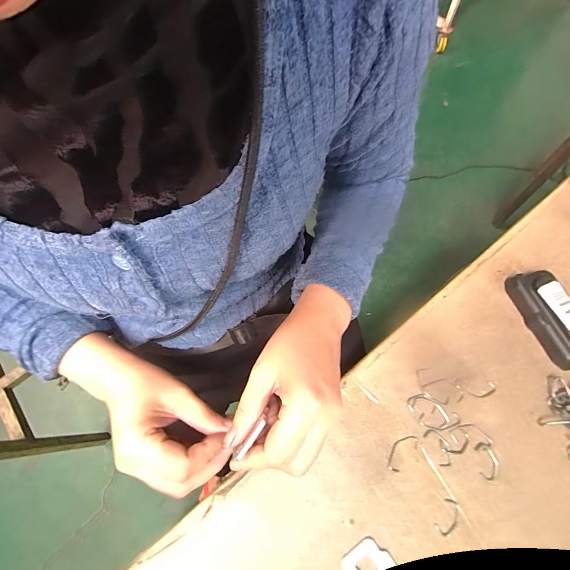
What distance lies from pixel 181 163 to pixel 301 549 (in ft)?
1.08

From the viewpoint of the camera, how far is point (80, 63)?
116mm

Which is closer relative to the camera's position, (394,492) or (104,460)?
(394,492)

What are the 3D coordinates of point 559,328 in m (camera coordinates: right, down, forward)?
(0.291, 0.046, 0.317)

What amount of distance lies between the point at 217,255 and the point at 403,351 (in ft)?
0.82

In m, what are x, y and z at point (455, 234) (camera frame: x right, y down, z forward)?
(0.799, -0.237, 1.402)

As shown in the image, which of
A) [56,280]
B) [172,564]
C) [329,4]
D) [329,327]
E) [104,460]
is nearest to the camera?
[329,4]

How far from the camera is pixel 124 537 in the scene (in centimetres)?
88.1

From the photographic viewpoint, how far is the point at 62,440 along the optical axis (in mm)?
825

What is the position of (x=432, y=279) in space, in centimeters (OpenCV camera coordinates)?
(69.7, -2.8, 141.1)

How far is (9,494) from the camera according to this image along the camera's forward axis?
3.109 ft

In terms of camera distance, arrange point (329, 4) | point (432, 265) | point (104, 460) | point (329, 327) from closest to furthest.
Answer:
1. point (329, 4)
2. point (329, 327)
3. point (104, 460)
4. point (432, 265)

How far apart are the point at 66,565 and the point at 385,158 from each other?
4.359 feet

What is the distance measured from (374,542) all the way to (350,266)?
24.7cm

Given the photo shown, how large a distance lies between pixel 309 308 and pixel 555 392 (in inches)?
11.21

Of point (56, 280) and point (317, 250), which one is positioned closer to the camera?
point (56, 280)

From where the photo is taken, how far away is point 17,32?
0.11 meters

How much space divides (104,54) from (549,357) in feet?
1.48

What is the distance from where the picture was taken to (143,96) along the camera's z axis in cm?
13.6

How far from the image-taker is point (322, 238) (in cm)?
28.4

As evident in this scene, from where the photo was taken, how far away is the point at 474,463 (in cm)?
29.0

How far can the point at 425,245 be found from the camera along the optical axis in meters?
1.49
